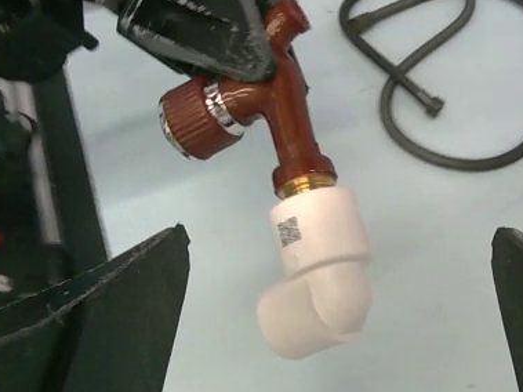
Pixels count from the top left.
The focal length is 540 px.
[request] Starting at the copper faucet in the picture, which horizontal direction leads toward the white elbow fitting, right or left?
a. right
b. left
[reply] a
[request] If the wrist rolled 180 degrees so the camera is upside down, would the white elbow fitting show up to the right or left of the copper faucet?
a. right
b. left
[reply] b
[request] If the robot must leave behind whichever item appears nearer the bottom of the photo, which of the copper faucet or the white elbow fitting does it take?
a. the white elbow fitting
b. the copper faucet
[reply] b
